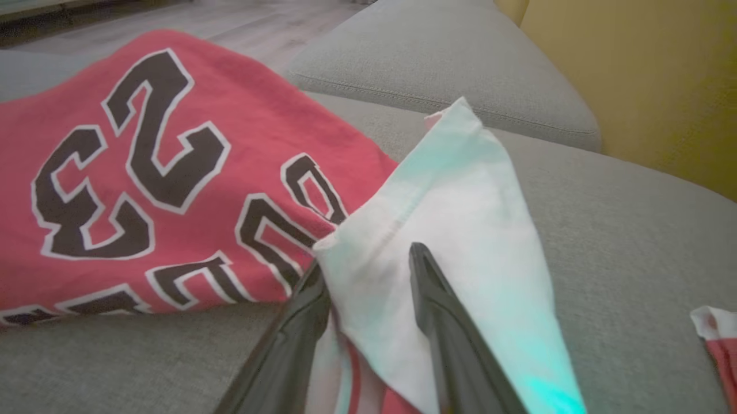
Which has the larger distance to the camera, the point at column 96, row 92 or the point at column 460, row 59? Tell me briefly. The point at column 460, row 59, I'd say.
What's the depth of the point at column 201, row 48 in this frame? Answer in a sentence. It's 5.2 inches away.
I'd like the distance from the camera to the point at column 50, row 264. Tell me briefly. Approximately 3.5 inches.
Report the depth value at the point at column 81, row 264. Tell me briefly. Roughly 3.6 inches.
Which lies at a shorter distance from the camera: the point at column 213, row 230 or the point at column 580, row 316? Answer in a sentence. That would be the point at column 213, row 230.
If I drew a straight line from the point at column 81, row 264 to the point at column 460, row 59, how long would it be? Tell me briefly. Close to 22.2 inches.
